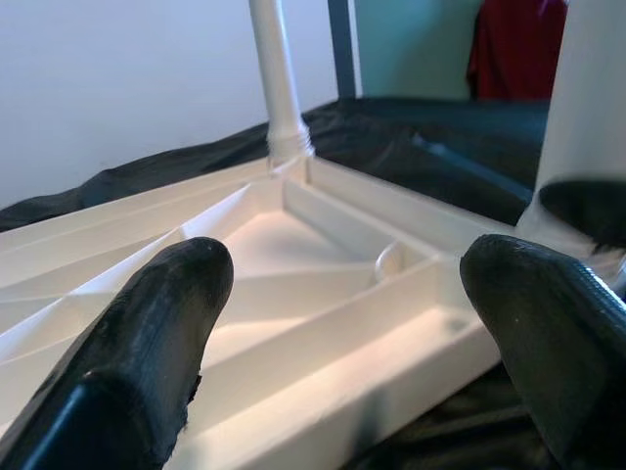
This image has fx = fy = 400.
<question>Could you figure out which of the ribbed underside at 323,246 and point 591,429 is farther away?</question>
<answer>ribbed underside at 323,246</answer>
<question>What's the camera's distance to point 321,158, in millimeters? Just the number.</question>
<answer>449</answer>
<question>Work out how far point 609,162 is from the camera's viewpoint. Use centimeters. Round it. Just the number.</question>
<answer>15</answer>
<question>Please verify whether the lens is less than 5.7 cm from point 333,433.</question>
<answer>no</answer>
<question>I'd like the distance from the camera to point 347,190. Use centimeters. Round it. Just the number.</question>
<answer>31</answer>
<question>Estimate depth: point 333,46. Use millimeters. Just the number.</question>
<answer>869</answer>
